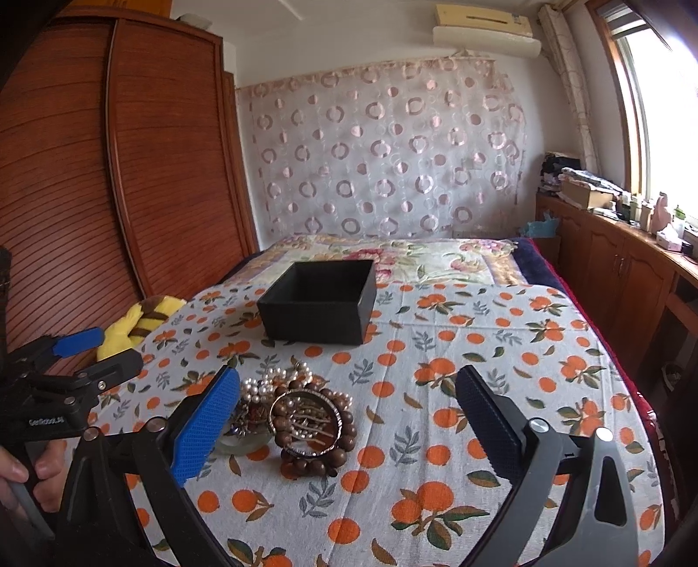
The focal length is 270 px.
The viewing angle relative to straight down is 65 degrees.
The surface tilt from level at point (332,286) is 74 degrees.
